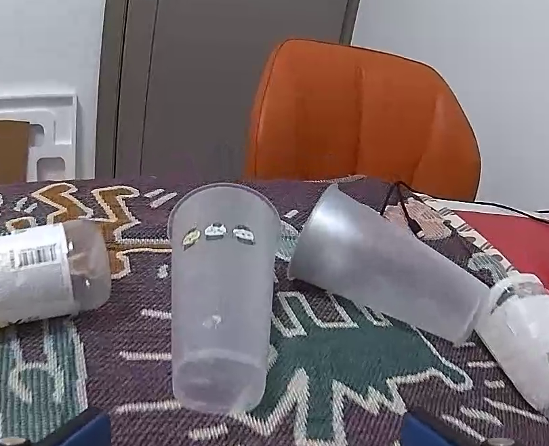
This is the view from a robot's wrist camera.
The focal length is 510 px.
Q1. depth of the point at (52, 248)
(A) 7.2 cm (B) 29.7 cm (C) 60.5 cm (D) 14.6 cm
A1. (B) 29.7 cm

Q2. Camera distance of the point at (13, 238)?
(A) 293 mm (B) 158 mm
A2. (A) 293 mm

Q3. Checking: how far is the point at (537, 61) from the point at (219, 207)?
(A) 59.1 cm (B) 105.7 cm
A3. (B) 105.7 cm

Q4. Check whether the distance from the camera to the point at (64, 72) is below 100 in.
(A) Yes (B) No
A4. (A) Yes

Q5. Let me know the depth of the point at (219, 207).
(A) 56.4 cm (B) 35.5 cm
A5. (B) 35.5 cm

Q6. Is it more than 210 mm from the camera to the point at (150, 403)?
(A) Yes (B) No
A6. (A) Yes

